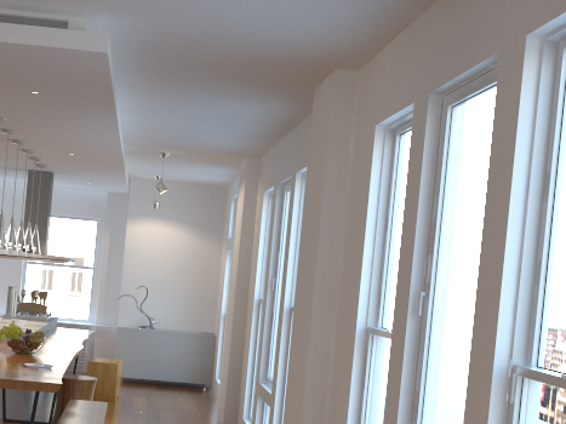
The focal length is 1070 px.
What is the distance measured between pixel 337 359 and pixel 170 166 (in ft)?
22.6

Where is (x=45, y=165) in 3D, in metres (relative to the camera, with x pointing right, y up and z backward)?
(-2.52, 0.50, -11.33)

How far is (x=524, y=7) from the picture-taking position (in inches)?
134

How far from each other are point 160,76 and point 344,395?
2.39 m

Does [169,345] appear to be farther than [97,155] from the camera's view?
Yes

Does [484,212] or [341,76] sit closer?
[484,212]

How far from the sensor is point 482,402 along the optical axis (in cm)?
334

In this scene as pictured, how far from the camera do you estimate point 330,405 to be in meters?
5.78

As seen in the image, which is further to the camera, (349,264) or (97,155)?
(97,155)

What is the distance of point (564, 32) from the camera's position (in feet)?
10.6

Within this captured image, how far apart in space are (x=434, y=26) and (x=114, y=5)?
4.80 feet

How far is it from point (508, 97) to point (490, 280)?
0.57 meters

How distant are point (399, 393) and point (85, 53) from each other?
86.9 inches

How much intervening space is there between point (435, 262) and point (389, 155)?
1.17 metres

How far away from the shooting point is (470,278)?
12.7ft

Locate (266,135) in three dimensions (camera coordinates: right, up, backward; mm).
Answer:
(-144, 627, -8922)

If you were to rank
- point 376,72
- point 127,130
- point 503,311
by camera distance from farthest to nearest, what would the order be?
point 127,130
point 376,72
point 503,311

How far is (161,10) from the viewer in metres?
4.96

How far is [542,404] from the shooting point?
3.08 metres

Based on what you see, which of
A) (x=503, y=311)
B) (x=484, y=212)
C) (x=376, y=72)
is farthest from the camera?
(x=376, y=72)

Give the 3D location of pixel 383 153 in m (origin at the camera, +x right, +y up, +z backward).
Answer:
(0.49, 0.28, -5.38)

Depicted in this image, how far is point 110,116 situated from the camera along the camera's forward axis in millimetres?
7267

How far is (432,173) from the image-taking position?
14.5 feet
